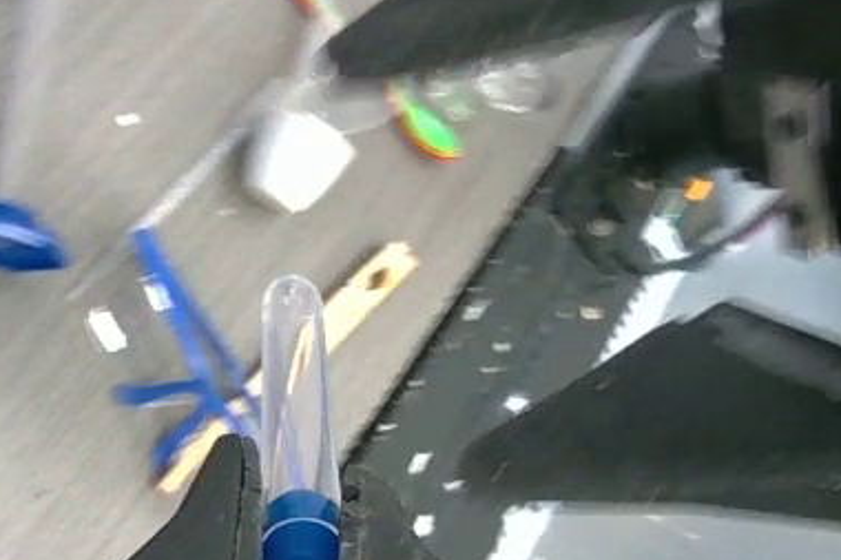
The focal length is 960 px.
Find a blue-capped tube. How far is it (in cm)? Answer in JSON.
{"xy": [299, 437], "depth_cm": 15.0}
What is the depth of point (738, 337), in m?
0.195
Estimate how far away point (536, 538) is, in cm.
56.5
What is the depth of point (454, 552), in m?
0.529
